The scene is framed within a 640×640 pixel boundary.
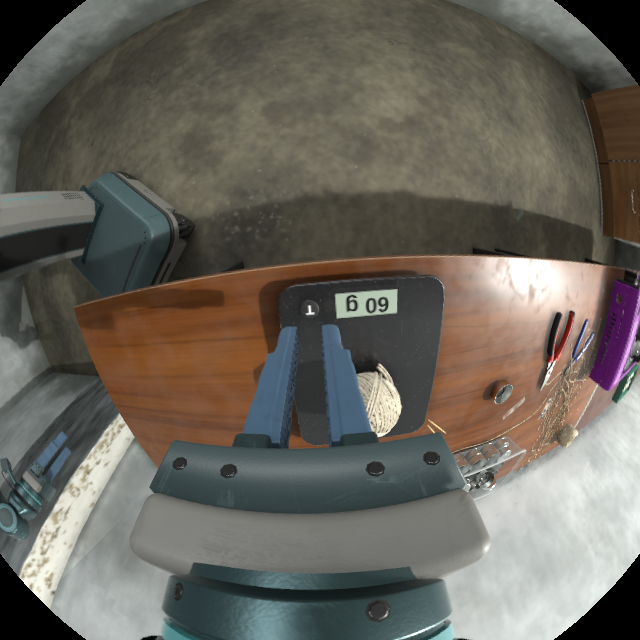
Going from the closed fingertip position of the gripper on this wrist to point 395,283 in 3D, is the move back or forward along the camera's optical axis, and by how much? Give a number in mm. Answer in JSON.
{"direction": "forward", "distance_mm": 49}

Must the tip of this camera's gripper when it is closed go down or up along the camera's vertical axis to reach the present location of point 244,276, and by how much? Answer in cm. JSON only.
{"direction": "up", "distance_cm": 5.5}

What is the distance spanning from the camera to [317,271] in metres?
0.229

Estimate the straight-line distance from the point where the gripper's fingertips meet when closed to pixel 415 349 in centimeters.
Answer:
13.6

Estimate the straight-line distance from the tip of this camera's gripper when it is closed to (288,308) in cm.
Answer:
6.4

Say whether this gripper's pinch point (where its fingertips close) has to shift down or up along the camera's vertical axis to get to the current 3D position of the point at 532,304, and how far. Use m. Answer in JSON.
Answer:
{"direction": "up", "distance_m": 0.034}

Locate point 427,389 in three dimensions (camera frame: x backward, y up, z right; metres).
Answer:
(-0.265, -0.086, 0.132)

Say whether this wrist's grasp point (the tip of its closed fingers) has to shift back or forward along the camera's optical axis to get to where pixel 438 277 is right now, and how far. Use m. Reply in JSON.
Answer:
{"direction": "forward", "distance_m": 0.065}

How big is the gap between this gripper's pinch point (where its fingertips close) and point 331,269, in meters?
0.088

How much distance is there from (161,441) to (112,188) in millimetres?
918

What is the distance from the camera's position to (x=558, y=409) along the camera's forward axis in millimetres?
350

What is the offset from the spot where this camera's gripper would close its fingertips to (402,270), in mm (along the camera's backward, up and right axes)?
(-63, 62, 91)

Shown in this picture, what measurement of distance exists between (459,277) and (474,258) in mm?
30

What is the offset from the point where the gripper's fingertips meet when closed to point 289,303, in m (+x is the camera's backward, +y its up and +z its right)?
(-0.054, 0.027, -0.022)

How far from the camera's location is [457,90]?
2.052ft

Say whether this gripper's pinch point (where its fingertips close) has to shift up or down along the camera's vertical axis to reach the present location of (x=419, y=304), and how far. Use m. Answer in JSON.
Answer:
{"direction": "up", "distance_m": 0.027}

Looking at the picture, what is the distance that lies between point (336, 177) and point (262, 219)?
1.114 feet

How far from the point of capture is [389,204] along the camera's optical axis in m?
0.866

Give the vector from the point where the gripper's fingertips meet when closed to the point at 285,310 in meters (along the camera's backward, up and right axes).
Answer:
(-0.057, 0.021, -0.026)

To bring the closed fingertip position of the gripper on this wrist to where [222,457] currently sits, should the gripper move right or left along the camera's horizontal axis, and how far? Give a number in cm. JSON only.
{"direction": "left", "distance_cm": 1.9}
